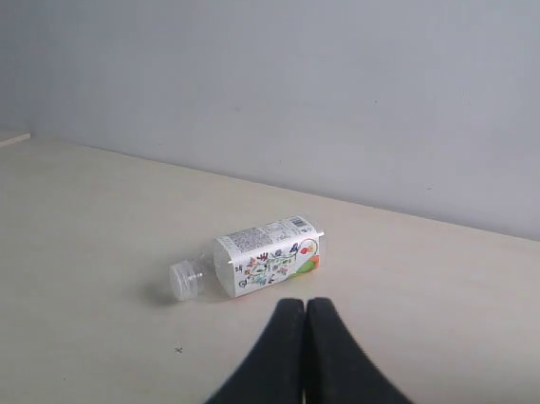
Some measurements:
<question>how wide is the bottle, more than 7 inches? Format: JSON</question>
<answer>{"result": false}</answer>
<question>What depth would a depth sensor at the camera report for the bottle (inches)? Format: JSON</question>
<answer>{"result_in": 20.3}</answer>
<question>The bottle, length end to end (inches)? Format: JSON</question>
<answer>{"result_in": 7.3}</answer>
